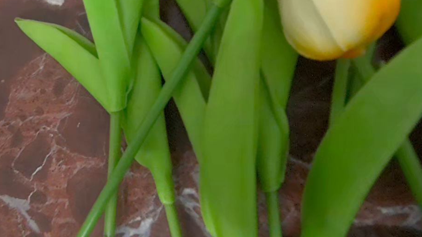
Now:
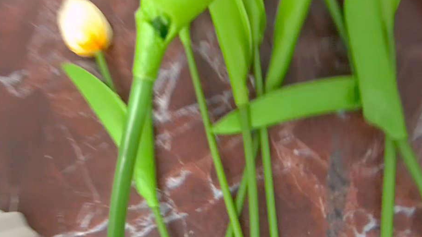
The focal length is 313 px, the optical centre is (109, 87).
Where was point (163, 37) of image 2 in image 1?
moved
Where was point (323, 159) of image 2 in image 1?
out of view
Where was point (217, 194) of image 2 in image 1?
out of view
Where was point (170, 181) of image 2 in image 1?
out of view
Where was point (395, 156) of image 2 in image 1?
out of view
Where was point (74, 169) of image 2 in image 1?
out of view
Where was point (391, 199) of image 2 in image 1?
out of view
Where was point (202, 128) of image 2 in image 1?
out of view
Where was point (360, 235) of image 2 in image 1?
out of view
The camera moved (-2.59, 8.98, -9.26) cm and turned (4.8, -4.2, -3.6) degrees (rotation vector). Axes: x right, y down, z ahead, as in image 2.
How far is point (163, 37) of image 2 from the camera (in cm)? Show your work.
In image 1: it moved, so can't triangulate
Estimated depth ≈ 6.7 cm
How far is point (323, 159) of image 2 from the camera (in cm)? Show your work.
In image 1: out of view, so can't triangulate
Estimated depth ≈ 18.9 cm
